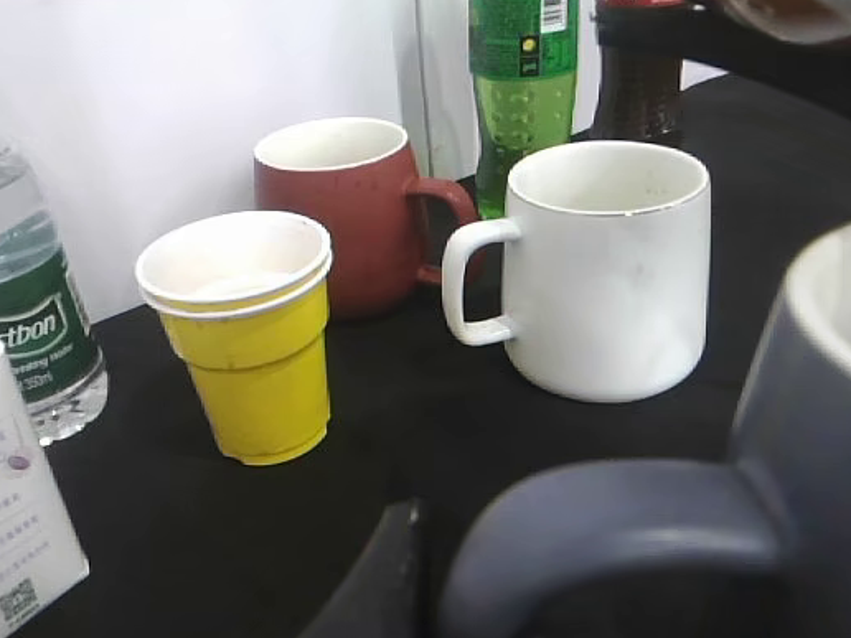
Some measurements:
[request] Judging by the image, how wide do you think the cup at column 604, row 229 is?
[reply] 10.8cm
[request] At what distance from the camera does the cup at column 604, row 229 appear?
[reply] 30.4cm
